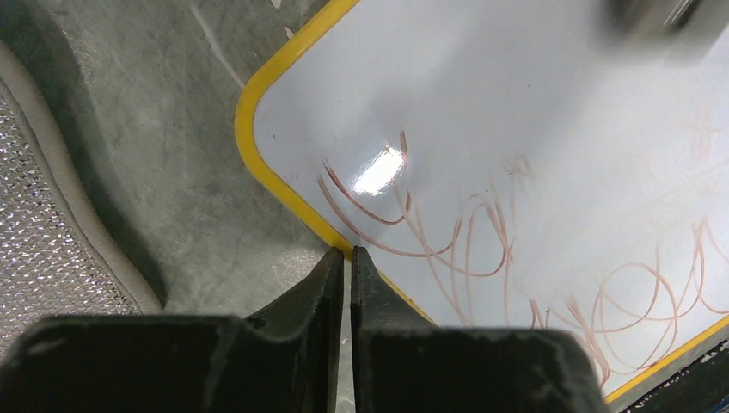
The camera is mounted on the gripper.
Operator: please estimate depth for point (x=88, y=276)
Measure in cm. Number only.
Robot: 12.4
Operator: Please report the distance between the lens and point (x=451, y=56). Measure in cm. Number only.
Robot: 13.0
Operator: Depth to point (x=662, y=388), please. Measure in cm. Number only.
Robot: 25.0
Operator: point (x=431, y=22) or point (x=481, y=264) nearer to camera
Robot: point (x=431, y=22)
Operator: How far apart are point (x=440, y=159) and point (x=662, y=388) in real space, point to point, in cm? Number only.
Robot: 24.6
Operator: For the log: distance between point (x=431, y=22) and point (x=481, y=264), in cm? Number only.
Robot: 10.6
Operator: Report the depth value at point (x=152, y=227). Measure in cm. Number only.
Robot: 13.7
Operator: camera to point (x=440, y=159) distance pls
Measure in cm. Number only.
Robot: 14.7
